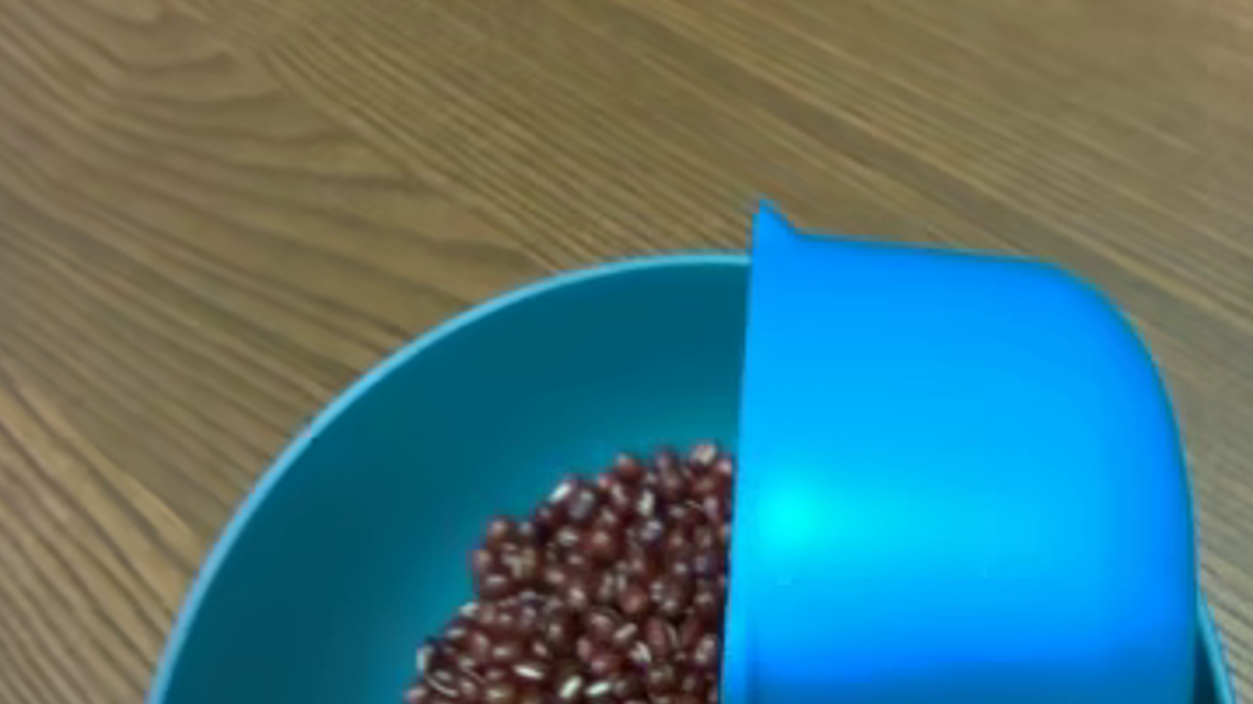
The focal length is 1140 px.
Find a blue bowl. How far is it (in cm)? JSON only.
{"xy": [586, 366], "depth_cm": 22.2}
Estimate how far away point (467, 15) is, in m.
0.382
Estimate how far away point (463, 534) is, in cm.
23.5
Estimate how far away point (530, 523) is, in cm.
23.6
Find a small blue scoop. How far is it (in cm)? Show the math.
Position in the image: (964, 523)
Opposite edges: (737, 567), (1195, 595)
Apparent size = √((1195 − 737)² + (595 − 567)²) = 459 px
Actual size ≈ 4.3 cm
Distance from the camera = focal length × actual size ÷ apparent size = 1140 × 4.3 ÷ 459 = 10.7 cm
